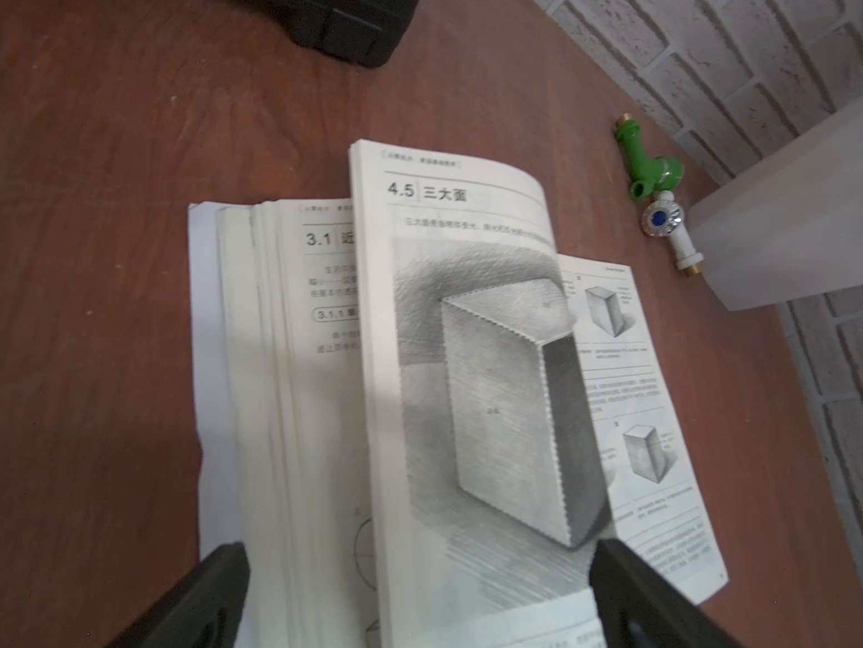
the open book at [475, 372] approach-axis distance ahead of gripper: 6.2 centimetres
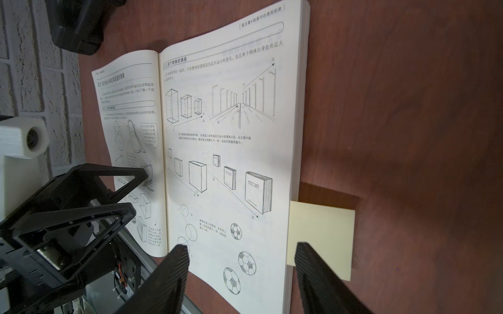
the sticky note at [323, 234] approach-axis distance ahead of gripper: 3.2 centimetres
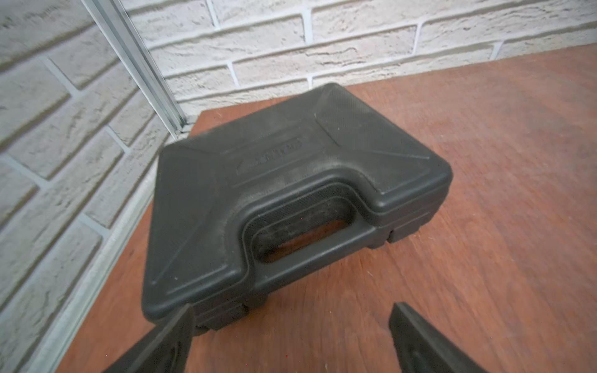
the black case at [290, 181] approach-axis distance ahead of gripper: 9.6 centimetres
